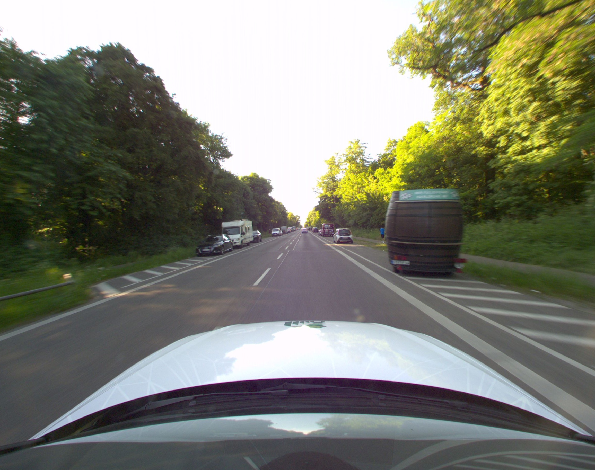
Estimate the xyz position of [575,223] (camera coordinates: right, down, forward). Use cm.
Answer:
(1110, -44, 977)

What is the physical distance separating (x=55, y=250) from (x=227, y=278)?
11.9 m

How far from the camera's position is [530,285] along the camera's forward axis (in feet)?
20.4

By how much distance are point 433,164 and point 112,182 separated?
909 inches

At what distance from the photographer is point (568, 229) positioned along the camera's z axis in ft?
30.7

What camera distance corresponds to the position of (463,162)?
67.6 feet

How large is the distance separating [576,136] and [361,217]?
31.6 m

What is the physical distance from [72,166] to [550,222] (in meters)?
23.0

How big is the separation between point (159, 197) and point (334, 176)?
196 ft

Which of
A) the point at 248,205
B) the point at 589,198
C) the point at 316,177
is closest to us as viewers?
the point at 589,198

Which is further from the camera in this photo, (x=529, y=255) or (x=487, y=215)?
(x=487, y=215)

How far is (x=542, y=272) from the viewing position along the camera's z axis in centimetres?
631

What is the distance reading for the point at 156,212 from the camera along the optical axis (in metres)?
17.6

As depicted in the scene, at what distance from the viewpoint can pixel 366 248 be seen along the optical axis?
1792 centimetres

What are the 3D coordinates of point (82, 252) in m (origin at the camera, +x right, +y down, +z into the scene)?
(-16.91, 1.34, 19.96)

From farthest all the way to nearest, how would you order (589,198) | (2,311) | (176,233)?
(176,233) > (589,198) > (2,311)

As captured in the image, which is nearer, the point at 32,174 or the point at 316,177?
the point at 32,174

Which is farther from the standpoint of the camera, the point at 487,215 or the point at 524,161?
the point at 487,215

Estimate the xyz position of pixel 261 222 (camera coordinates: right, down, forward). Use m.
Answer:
(-11.13, -3.84, 78.72)

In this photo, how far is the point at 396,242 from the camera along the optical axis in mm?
7858

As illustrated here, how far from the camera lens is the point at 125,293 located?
6914mm

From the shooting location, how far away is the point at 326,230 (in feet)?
143

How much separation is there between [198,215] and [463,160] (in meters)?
30.2
